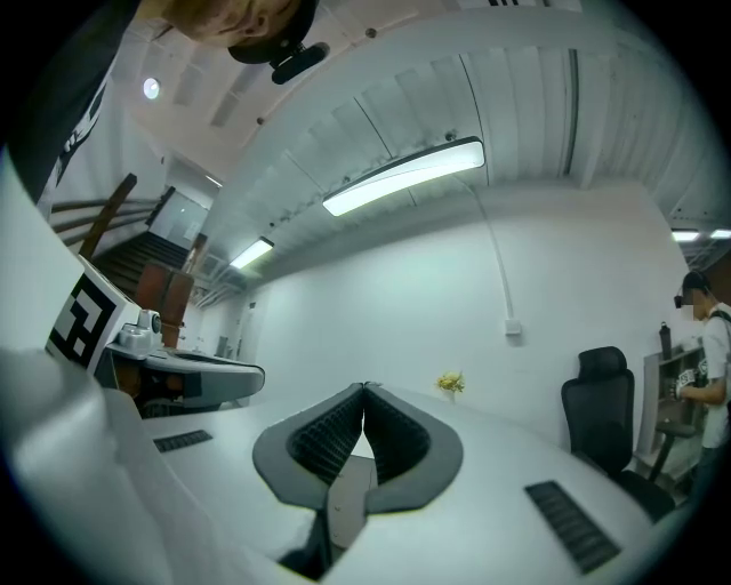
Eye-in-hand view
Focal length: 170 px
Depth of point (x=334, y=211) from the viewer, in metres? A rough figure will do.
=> About 1.36m
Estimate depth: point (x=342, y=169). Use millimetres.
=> About 1335mm
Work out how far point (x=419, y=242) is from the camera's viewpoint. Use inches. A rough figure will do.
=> About 57in
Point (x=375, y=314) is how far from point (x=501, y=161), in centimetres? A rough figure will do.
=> About 173cm
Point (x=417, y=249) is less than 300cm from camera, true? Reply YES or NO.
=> YES
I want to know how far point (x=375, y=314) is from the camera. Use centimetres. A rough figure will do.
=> About 143cm
